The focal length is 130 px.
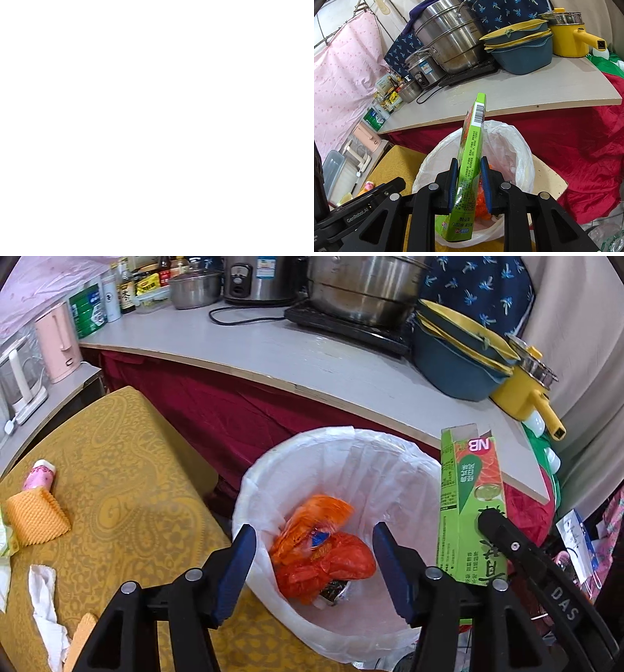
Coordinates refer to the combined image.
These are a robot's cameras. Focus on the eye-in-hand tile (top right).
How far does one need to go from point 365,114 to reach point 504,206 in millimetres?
1300

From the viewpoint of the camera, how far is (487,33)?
432 millimetres

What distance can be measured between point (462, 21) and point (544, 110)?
1.337 ft

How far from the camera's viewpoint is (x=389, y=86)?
1082mm

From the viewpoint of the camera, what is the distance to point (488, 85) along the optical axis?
39.4 centimetres

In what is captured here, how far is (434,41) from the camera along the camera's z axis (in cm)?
40.3

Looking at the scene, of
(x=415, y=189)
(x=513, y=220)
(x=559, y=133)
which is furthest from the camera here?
(x=559, y=133)

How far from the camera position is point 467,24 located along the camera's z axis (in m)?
0.37

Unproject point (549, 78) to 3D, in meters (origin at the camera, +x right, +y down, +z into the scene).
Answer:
(0.206, -0.124, 0.270)

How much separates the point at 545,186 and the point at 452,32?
0.61 m

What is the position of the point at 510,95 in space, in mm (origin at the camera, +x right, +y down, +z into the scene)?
(101, -76, 300)

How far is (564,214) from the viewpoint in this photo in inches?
1.69

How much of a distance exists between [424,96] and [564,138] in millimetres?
717

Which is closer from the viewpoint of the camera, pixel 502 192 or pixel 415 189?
pixel 502 192

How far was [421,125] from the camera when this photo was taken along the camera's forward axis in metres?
0.47

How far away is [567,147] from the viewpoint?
398 millimetres

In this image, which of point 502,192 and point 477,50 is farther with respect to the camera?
point 477,50
